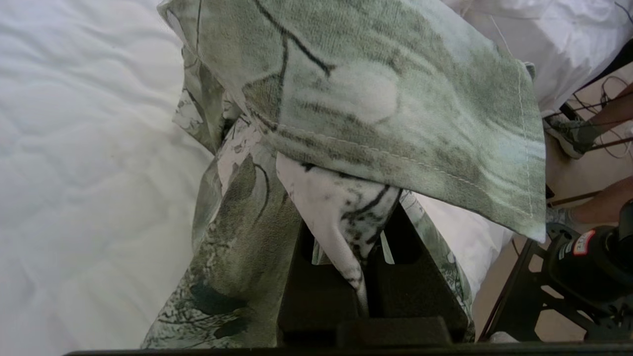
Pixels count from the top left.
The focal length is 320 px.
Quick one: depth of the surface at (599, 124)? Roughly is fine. 141 centimeters
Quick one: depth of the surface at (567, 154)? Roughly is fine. 154 centimeters
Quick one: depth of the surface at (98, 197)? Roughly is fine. 30 centimeters
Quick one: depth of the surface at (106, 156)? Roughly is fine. 32 centimeters
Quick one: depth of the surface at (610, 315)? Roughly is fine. 41 centimeters
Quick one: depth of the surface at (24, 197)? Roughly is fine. 28 centimeters
